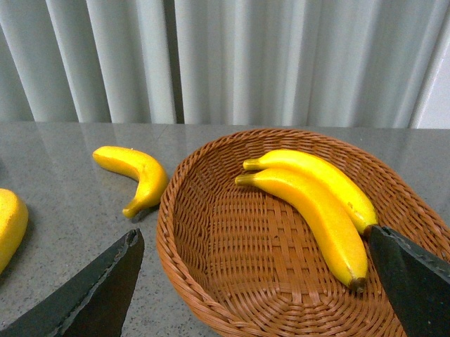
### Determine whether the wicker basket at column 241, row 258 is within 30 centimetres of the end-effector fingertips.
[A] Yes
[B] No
A

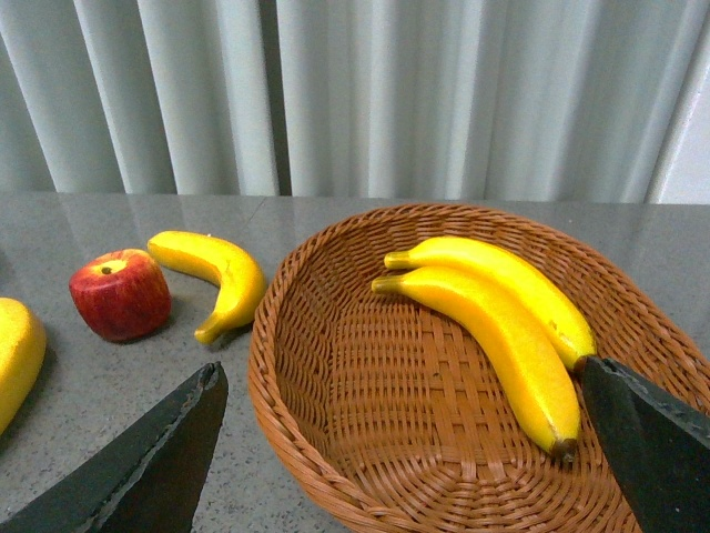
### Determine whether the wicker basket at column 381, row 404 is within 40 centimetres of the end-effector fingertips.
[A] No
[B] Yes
B

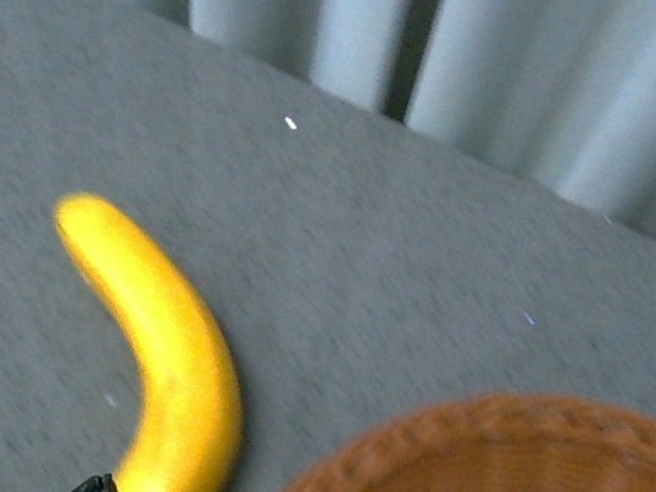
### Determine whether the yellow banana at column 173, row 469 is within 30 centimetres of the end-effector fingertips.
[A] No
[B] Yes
B

